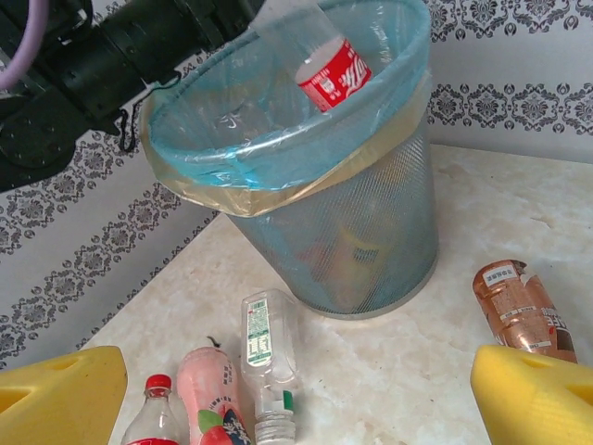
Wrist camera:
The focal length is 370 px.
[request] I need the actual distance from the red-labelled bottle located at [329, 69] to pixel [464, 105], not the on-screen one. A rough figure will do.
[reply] approx 11 inches
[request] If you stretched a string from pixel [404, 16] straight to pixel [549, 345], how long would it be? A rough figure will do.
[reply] Estimated: 12 inches.
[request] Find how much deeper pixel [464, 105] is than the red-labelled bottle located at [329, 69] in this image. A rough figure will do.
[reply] 7 inches more distance.
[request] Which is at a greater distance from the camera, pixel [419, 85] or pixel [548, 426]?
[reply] Pixel [419, 85], by depth.
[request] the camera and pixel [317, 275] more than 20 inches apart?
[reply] No.
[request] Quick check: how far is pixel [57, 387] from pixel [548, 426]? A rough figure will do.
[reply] 4 inches or so.
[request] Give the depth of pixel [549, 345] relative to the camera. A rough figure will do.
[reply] The camera is 12 inches from pixel [549, 345].
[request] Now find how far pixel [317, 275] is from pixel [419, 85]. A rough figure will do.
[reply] Roughly 8 inches.
